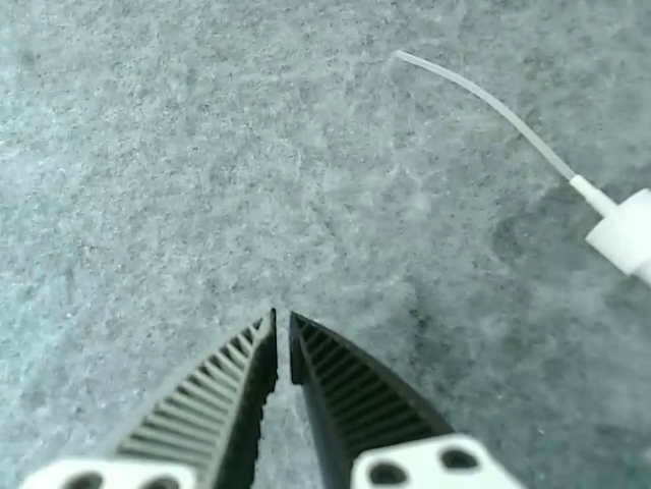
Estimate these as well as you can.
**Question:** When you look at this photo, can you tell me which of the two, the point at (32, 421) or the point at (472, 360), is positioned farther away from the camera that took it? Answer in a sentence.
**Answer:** Of the point at (32, 421) and the point at (472, 360), the one sitting further away is the point at (32, 421).

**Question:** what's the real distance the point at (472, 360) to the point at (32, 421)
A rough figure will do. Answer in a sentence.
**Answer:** The point at (472, 360) and the point at (32, 421) sit about 0.18m from each other.

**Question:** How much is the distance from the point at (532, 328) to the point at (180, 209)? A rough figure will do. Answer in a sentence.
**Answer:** In the real scene, the point at (532, 328) and the point at (180, 209) are separated by 0.15m, point to point.

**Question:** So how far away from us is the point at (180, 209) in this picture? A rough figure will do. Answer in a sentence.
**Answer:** Relative to the camera, the point at (180, 209) sits at a depth of 0.20m.

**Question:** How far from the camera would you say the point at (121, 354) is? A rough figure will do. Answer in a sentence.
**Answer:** The picture puts the point at (121, 354) at a depth of 0.19m.

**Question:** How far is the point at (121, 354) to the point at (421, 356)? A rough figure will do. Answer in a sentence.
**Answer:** The point at (121, 354) and the point at (421, 356) are 0.12m apart.

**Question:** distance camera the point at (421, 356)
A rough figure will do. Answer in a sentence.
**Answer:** The point at (421, 356) has a depth from the camera of 0.17m.

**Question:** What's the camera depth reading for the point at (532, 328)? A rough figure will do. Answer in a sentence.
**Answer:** From the viewpoint of this photo, the point at (532, 328) is 0.16m away.

